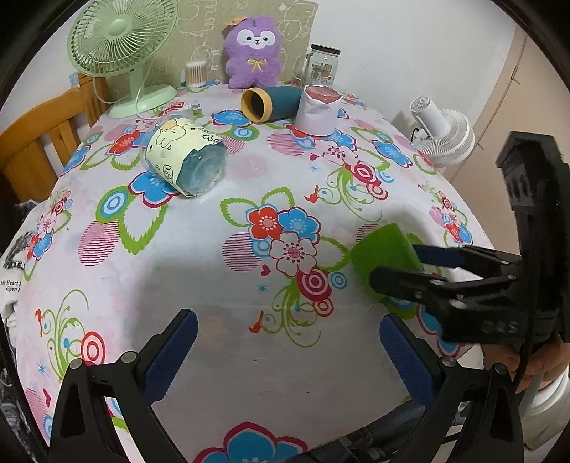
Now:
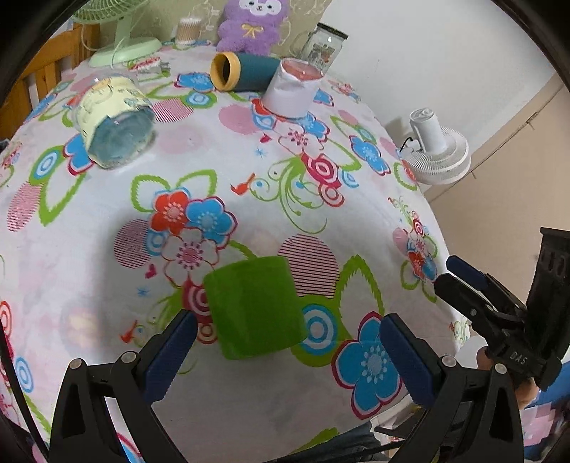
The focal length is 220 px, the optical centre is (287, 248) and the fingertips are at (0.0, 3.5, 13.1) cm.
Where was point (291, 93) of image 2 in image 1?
[321, 115]
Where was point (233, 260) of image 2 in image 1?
[327, 250]
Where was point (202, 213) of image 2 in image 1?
[292, 220]
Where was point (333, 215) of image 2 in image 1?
[384, 206]
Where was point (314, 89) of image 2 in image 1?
[337, 108]
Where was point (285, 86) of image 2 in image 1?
[314, 110]
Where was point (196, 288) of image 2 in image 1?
[306, 275]
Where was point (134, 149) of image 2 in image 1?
[212, 179]
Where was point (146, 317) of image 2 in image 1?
[271, 306]
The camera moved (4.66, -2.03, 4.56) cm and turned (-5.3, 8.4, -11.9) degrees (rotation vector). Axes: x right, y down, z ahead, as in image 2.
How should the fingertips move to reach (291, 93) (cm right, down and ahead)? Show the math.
In image 1: (321, 115)
Lens distortion: too large to triangulate
Estimated depth ≈ 22.0 cm
Right of the camera ≈ 0.6 cm
Down from the camera ≈ -19.0 cm
Offset = (right, down, depth) - fingertips = (0.6, -19.0, 22.0) - (0.0, 3.5, 13.1) = (0.6, -22.5, 8.9) cm
Would closing now pinch that exact spot? no
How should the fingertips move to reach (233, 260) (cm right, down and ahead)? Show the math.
In image 1: (327, 250)
Lens distortion: small
Corrected for the turn = (327, 250) rotated by (5.3, -8.4, 11.9) degrees = (295, 235)
Parallax in x = 295 - 233 = 62 px
Pixels from centre = 295 - 287 = 8 px
Depth = (focal length * move right - pixels from centre * move ahead) / parallax = (220 * 4.66 - 8 * 4.56) / 62 = (1025.2 - 36.48) / 62 = 988.72 / 62 = 15.9 cm
Right of the camera = (x - centre x) * depth / focal length = (233 - 287) * 15.9 / 220 = -3.9 cm
Down from the camera = (y - centre y) * depth / focal length = (260 - 248) * 15.9 / 220 = 0.9 cm
Offset = (right, down, depth) - fingertips = (-3.9, 0.9, 15.9) - (0.0, 3.5, 13.1) = (-3.9, -2.6, 2.8) cm
Would closing now pinch that exact spot? no
